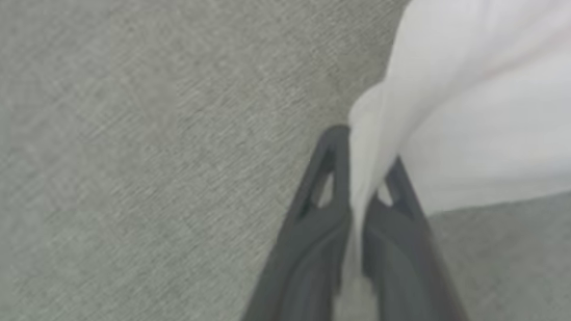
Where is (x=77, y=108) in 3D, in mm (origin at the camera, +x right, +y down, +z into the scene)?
(-79, -21, 209)

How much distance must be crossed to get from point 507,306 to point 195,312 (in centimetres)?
11.0

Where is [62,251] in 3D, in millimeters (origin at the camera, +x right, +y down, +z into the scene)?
(-81, 33, 207)

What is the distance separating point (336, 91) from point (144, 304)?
103mm

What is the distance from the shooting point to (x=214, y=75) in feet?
0.641

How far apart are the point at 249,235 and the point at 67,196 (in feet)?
0.234

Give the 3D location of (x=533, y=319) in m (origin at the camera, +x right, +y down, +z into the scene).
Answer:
(0.086, 0.056, 0.173)

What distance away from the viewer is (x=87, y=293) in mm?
205

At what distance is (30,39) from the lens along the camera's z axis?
0.216 metres

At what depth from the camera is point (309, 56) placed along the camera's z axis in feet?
0.614

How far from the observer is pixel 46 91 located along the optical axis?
21.2 cm

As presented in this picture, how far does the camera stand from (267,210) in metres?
0.190

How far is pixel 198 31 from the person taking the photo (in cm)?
19.8

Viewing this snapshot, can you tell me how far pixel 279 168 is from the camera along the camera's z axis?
0.189 metres

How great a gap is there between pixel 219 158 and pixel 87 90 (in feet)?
0.195

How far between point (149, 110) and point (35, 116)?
1.83 inches

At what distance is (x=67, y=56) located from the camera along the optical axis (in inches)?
8.31
